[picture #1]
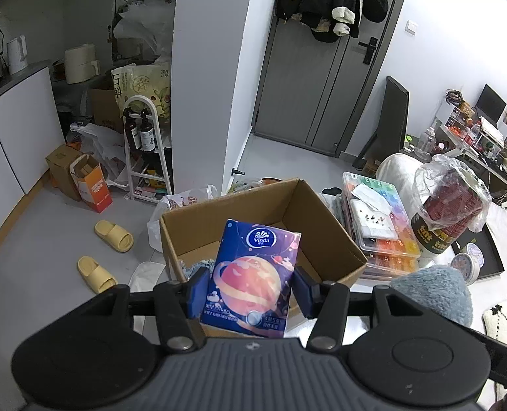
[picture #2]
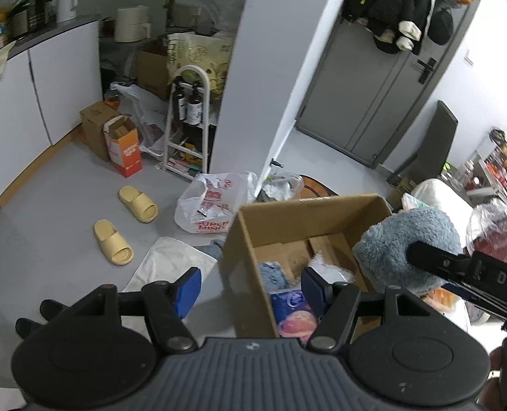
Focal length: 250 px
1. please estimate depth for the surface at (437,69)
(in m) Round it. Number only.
1.07
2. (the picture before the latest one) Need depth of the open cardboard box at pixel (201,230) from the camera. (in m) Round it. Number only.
0.31
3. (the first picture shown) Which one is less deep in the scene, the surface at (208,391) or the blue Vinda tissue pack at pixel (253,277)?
surface at (208,391)
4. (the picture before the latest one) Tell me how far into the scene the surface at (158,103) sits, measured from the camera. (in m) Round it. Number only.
0.86
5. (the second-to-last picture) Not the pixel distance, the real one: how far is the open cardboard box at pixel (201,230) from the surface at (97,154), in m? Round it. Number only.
1.16
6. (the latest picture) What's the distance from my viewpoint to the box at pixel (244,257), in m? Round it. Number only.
0.21
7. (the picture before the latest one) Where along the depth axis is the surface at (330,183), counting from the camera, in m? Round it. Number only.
1.68
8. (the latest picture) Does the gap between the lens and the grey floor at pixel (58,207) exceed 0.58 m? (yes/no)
Yes.
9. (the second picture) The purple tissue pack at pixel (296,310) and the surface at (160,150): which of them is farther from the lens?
surface at (160,150)
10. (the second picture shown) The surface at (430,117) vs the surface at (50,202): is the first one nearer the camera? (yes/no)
No.
